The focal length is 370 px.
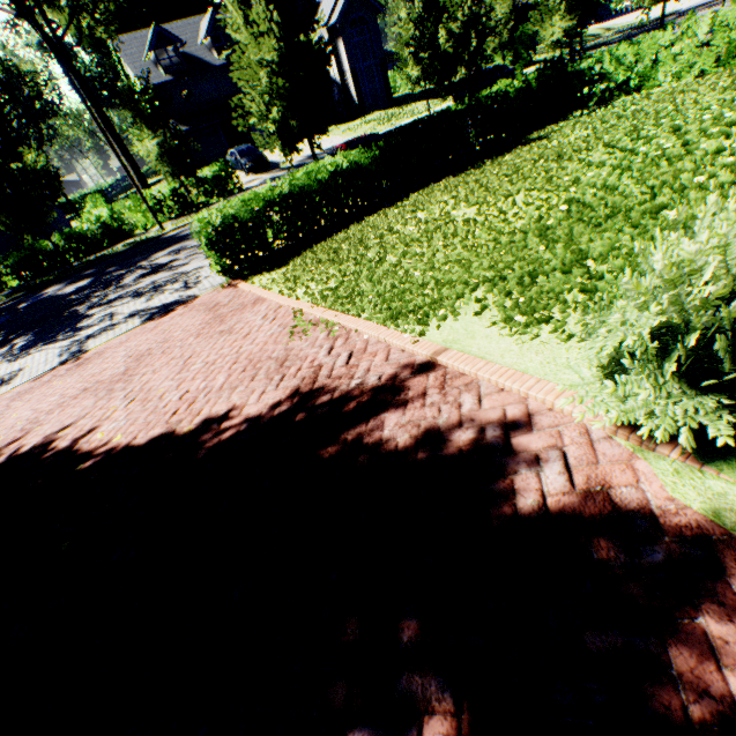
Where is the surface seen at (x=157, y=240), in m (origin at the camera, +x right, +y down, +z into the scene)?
(-10.95, -6.63, 19.26)

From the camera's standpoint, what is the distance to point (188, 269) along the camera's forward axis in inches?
507

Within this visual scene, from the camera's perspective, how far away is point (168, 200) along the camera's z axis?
23178mm

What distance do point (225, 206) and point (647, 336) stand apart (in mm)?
10845

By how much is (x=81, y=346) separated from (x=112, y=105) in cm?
7798

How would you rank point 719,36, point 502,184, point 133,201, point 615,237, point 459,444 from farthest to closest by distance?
point 133,201 → point 719,36 → point 502,184 → point 615,237 → point 459,444

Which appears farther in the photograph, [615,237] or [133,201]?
[133,201]

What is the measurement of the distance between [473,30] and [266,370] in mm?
15568

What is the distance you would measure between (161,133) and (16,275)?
11.1m

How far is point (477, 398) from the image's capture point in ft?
10.1

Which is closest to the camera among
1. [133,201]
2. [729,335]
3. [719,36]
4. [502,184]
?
[729,335]

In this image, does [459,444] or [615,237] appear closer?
[459,444]

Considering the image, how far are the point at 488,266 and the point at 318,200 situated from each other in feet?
25.5

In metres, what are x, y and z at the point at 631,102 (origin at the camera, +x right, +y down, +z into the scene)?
(7.79, -7.85, 10.92)

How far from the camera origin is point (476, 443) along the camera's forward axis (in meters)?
2.69

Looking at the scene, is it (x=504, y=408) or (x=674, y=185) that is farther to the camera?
(x=674, y=185)

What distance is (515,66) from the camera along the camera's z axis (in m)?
33.7

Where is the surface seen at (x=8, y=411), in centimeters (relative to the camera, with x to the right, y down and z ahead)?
(-728, 89, 750)

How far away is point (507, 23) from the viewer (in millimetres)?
26691

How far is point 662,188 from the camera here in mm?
3582

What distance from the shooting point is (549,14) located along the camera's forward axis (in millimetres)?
17530

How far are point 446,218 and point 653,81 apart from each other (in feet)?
34.0

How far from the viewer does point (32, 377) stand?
9205 mm
